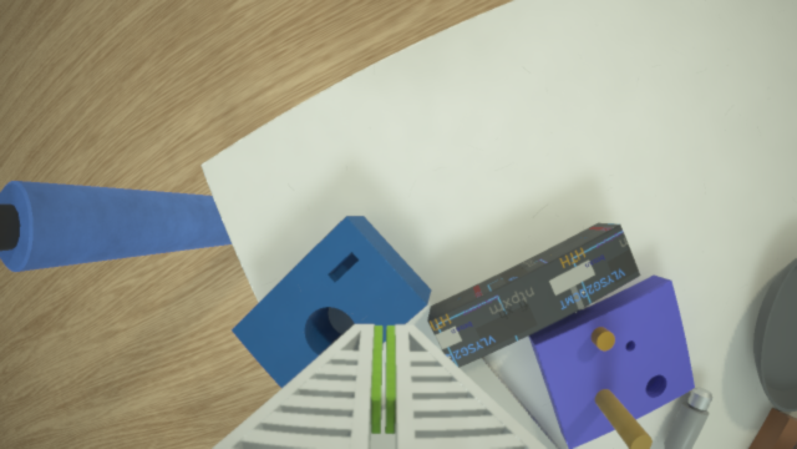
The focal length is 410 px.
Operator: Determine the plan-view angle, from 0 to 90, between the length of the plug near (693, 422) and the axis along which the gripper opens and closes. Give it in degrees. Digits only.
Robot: 75
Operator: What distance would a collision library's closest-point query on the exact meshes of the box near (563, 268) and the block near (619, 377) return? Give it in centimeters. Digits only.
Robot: 1
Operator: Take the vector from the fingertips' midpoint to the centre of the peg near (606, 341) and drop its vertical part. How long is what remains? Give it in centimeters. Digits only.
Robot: 11
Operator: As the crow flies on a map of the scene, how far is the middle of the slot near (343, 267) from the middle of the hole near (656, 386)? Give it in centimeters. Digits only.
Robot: 20
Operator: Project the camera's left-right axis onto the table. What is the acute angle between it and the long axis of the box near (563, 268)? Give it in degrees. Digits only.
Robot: 26
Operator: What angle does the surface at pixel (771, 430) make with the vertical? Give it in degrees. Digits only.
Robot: 0
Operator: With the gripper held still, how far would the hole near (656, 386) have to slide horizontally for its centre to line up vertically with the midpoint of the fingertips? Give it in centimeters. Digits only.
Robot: 16
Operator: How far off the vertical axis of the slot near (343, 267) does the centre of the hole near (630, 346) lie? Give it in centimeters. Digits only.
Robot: 17
